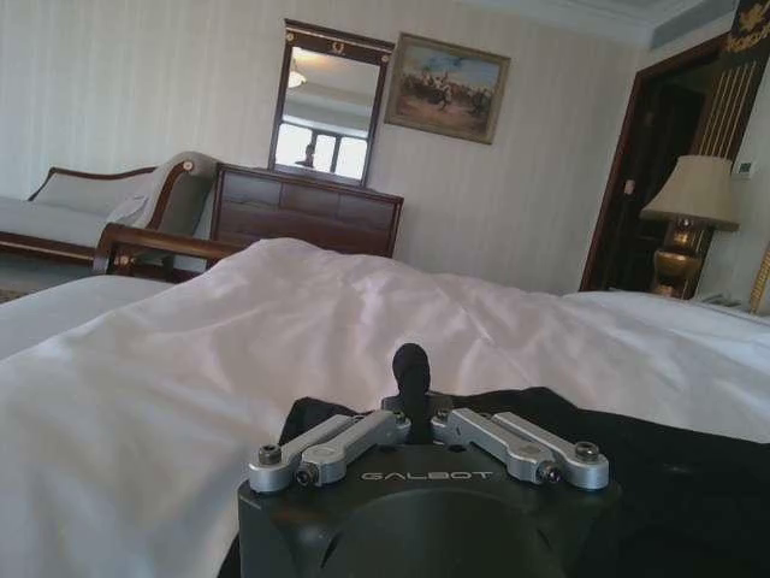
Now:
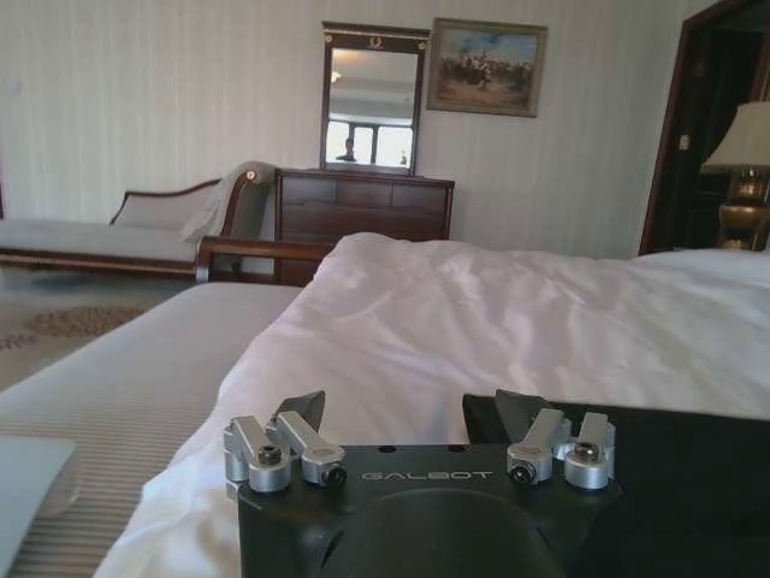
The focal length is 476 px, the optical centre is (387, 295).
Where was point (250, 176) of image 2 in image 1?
[187, 167]
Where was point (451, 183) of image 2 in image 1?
[400, 199]
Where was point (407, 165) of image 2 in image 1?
[359, 177]
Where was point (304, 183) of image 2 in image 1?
[247, 182]
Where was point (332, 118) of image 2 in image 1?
[289, 121]
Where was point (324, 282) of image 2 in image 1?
[190, 287]
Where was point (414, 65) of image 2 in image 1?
[376, 77]
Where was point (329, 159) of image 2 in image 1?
[280, 161]
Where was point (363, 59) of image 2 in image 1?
[324, 63]
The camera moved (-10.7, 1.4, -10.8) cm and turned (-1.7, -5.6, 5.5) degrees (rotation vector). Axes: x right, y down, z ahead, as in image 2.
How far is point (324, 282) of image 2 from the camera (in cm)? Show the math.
In image 1: (190, 287)
Lens distortion: small
With the camera's turn undone = (190, 287) rotated by (1.7, 5.6, -5.5) degrees = (242, 289)
Shift in x = 242 - 324 = -82 px
Pixels from centre = 242 - 387 = -145 px
Depth = (focal length × move right - pixels from centre × move ahead) / shift = (476 × (-10.7) - (-145) × (-10.8)) / (-82) = (-5093.2 - 1566) / (-82) = -6659.2 / (-82) = 81.2 cm
